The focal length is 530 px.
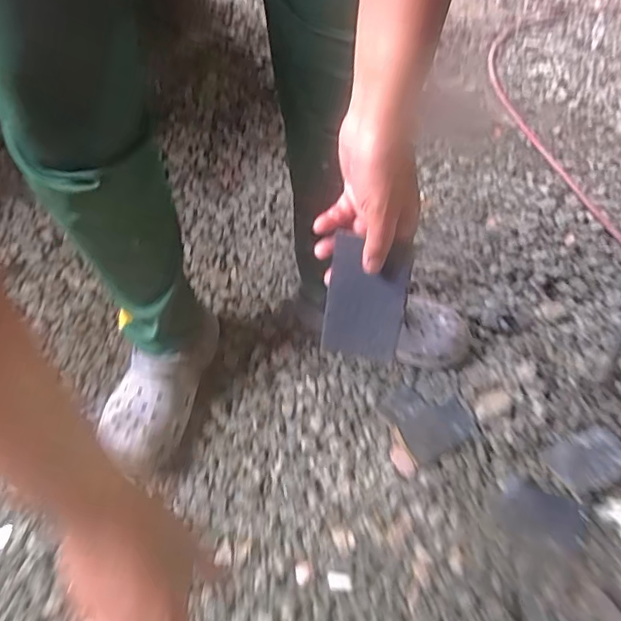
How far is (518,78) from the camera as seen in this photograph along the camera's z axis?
134.2 centimetres

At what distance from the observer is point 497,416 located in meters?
0.79

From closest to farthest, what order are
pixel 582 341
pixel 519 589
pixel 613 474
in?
pixel 519 589 < pixel 613 474 < pixel 582 341

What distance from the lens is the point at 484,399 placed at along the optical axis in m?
0.81

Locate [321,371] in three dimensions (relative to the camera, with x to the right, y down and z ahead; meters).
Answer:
(0.018, 0.099, 0.847)

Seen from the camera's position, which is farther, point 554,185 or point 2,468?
point 554,185

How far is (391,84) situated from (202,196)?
2.475ft

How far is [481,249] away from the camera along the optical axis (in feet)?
3.29

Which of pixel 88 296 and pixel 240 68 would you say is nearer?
pixel 88 296

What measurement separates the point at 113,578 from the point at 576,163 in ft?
3.87

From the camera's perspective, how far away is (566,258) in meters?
0.97

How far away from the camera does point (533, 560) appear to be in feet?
2.22

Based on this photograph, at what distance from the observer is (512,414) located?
0.79m

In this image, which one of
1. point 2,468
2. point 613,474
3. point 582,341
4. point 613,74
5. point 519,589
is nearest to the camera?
point 2,468

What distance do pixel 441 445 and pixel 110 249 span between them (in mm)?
522

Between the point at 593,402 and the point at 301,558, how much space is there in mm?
494

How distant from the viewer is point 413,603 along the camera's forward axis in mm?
652

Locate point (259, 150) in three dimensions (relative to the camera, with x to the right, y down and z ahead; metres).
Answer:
(-0.113, -0.357, 1.177)

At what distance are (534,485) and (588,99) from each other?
100.5 centimetres

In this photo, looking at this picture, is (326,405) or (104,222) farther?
(326,405)

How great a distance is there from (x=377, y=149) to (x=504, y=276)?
633 millimetres

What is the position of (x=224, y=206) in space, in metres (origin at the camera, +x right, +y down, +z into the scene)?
(-0.175, -0.210, 1.070)

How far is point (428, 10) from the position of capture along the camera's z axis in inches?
15.04
